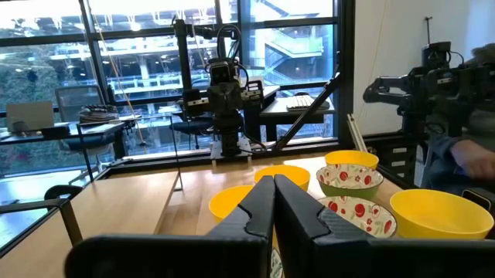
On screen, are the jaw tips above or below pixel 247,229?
Above
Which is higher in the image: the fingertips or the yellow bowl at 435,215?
The fingertips
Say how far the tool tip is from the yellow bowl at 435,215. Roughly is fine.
Approx. 406 millimetres
